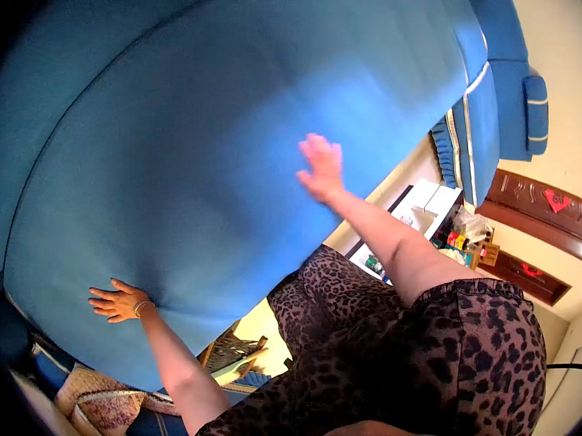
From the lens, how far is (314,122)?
49.3 cm

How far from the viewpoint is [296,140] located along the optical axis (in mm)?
484

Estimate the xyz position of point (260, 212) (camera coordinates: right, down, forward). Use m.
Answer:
(-0.067, -0.011, 0.490)

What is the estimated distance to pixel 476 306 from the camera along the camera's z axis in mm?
132

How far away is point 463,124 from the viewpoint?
3.310ft

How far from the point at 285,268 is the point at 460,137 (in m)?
1.437

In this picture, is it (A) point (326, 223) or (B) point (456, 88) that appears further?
(B) point (456, 88)

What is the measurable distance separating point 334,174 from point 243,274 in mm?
329

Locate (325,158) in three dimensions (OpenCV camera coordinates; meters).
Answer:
(0.081, -0.142, 0.515)

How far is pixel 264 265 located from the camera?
539mm

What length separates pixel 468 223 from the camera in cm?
103.1

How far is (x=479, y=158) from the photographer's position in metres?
1.121

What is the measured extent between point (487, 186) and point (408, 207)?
99.3 centimetres

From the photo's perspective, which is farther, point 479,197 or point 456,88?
point 479,197

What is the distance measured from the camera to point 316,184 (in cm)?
51.2

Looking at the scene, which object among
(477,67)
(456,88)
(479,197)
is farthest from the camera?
(479,197)

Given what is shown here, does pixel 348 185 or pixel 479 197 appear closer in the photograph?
pixel 348 185

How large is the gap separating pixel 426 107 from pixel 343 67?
0.399 meters

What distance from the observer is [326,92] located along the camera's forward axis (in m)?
0.479

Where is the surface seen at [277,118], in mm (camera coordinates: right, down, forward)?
(-32, -215, 454)

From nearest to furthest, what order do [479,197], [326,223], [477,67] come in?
1. [326,223]
2. [477,67]
3. [479,197]

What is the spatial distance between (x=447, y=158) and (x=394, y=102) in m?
1.168

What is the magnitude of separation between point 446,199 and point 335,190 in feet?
3.289
